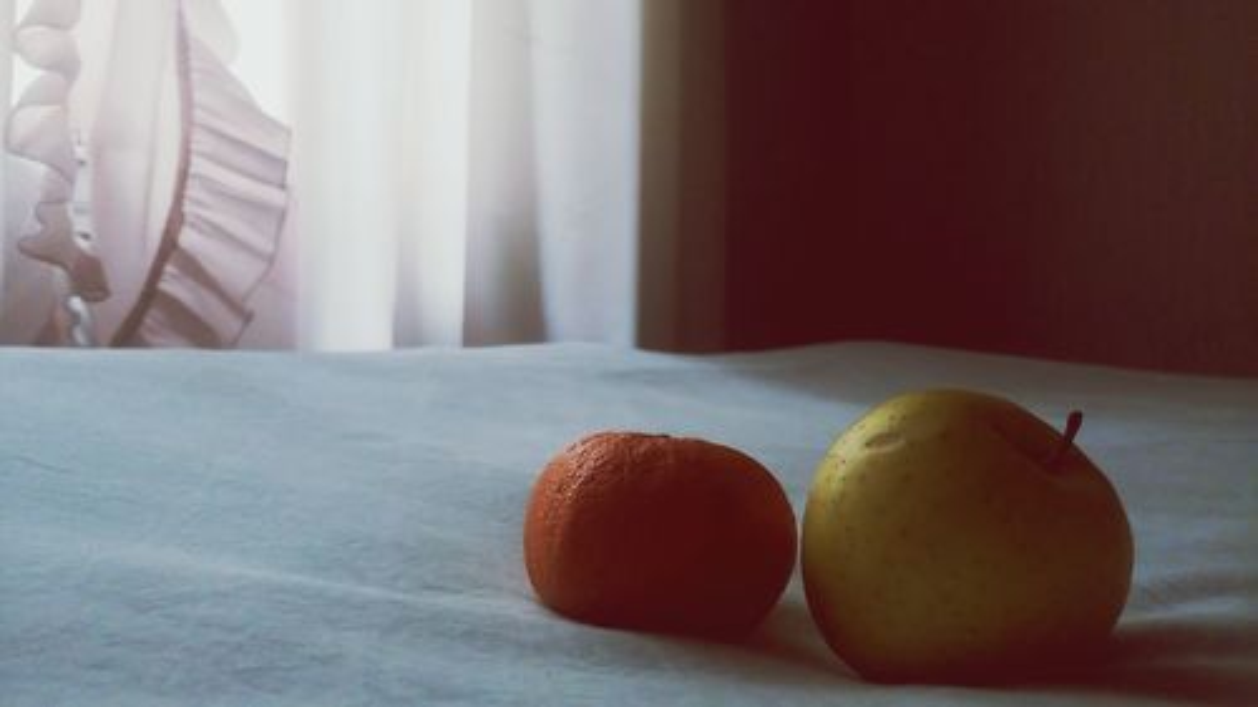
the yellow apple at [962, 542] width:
77 millimetres
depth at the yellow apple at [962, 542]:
636 millimetres
